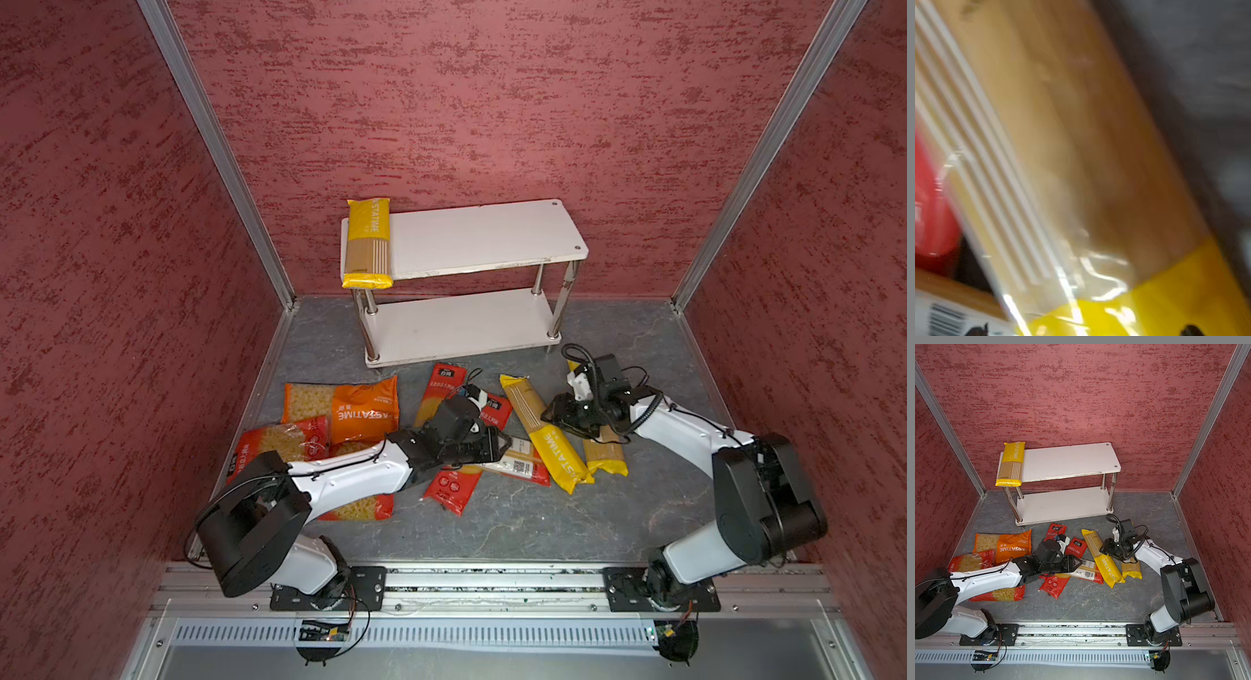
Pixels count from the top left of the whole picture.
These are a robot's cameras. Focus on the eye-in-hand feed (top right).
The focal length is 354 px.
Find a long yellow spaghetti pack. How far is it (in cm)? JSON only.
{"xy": [1043, 147], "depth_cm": 11.9}
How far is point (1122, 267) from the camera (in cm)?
11.0
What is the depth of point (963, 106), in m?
0.13
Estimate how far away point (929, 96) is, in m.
0.14
